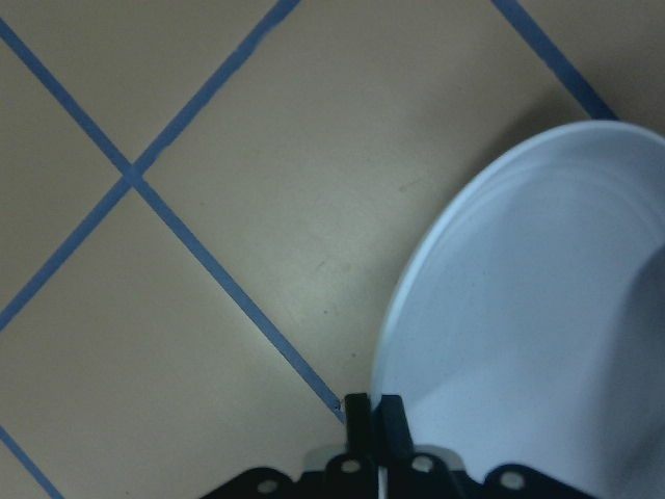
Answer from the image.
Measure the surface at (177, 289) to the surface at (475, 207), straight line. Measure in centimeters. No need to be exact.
21
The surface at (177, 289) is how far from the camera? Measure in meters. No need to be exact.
0.33
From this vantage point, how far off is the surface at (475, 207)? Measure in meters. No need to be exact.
0.19
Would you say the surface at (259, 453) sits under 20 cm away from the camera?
no
